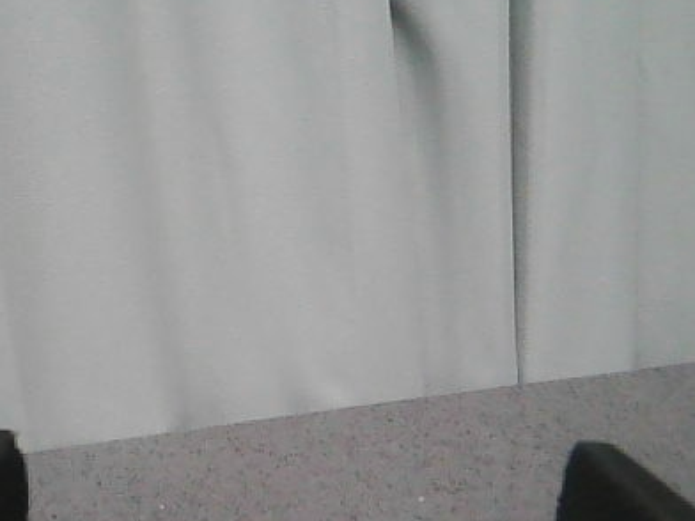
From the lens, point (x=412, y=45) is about 0.579 metres away.
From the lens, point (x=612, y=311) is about 0.665 metres away.
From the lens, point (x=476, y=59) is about 0.575 metres away.
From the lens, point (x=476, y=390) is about 0.658 metres away.
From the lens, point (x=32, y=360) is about 0.563 metres away.
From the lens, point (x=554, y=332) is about 0.658 metres away.
